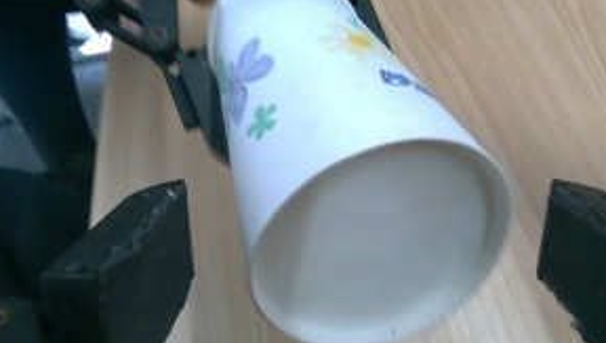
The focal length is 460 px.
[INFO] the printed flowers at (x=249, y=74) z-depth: 11.9 cm
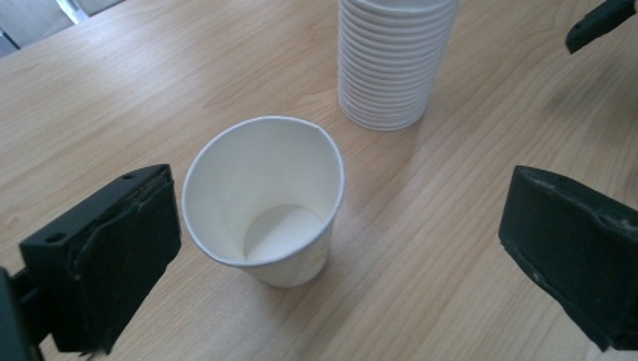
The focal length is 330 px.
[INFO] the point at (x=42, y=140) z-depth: 26.7 cm
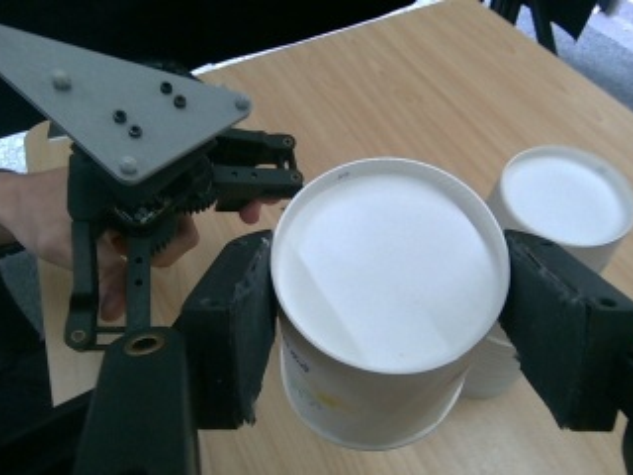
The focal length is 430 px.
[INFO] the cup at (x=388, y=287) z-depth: 8.6 cm
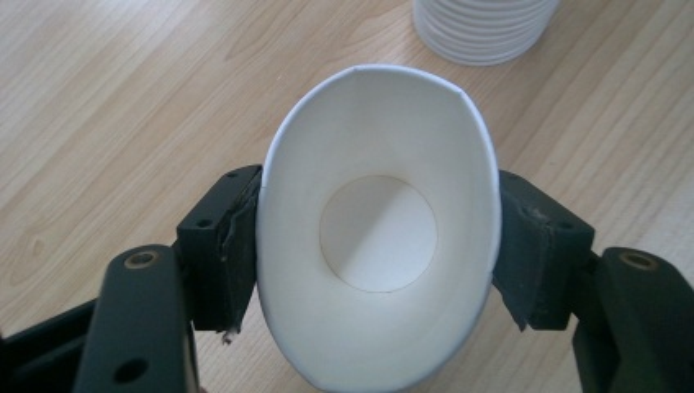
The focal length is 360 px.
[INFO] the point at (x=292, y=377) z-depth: 16.9 cm
